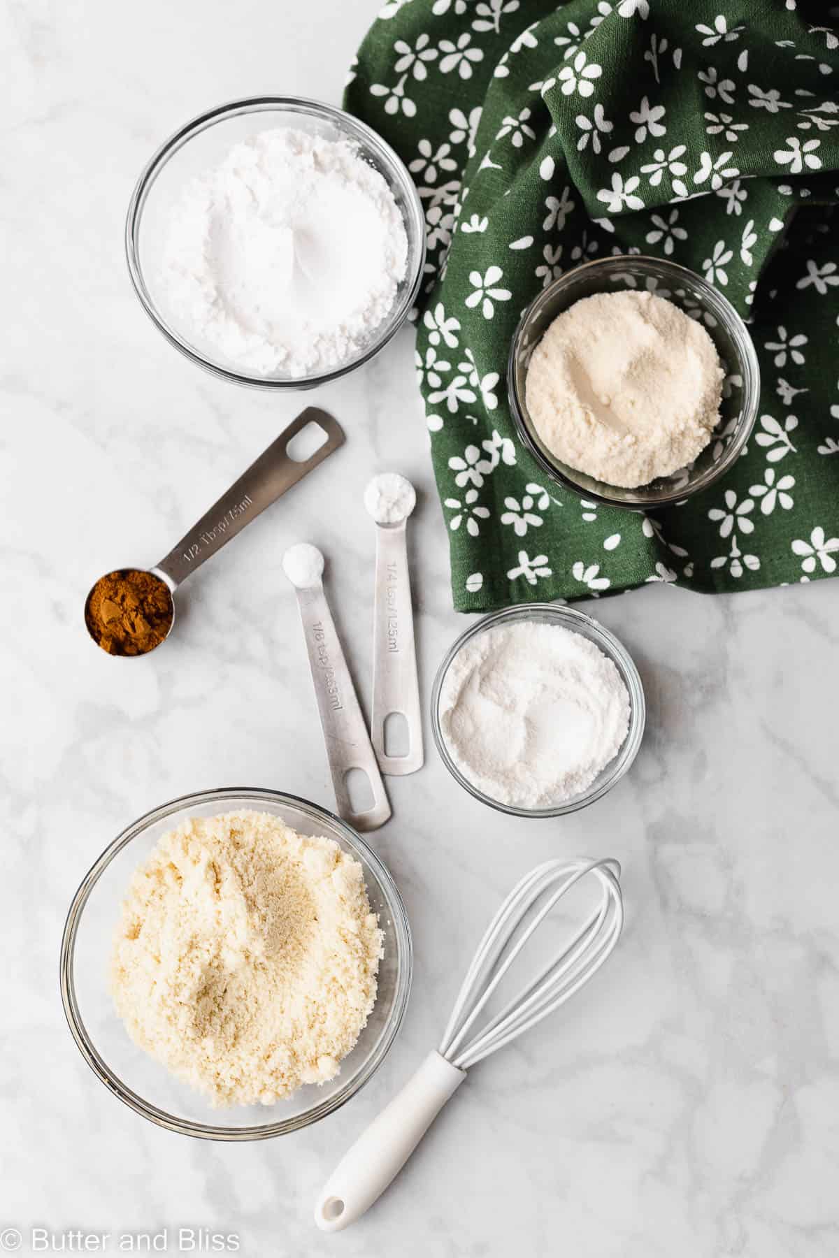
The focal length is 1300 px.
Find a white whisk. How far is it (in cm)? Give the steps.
Location: (483, 1042)
Endpoints: (322, 1231), (609, 861)
Apparent size = √((609 − 322)² + (1231 − 861)²) = 468 px
True size ≈ 16.2 cm
Depth = focal length × true size / apparent size = 1300 × 16.2 / 468 = 45.0 cm
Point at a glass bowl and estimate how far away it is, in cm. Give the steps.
Location: (151, 1073)
Endpoints: (63, 995), (410, 957)
Apparent size = √((410 − 63)² + (995 − 957)²) = 349 px
True size ≈ 11.7 cm
Depth = focal length × true size / apparent size = 1300 × 11.7 / 349 = 43.6 cm
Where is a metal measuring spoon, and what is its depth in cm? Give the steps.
Location: (393, 623)
Endpoints: (388, 472), (398, 774)
Apparent size = √((398 − 388)² + (774 − 472)²) = 302 px
True size ≈ 10.6 cm
Depth = focal length × true size / apparent size = 1300 × 10.6 / 302 = 45.6 cm
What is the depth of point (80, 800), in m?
0.460
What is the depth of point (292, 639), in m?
0.462
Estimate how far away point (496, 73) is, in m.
0.438
